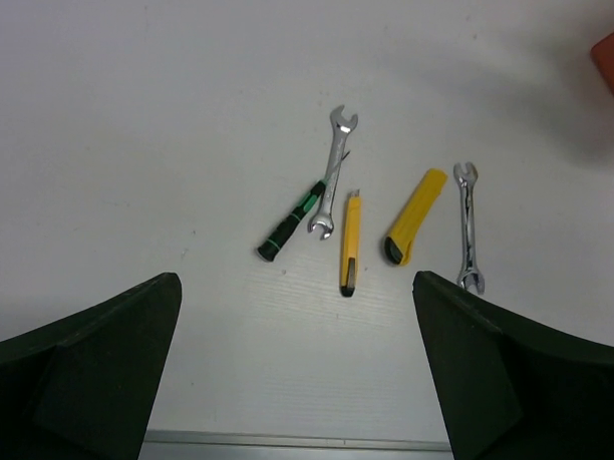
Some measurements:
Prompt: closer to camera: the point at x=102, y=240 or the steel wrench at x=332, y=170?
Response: The point at x=102, y=240

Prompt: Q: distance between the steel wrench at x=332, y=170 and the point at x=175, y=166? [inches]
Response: 6 in

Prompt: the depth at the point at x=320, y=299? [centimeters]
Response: 37 cm

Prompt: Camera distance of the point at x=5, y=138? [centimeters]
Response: 33 cm

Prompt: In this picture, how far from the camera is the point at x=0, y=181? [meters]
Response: 0.32 m

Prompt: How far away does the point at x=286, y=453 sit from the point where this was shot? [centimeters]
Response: 34 cm

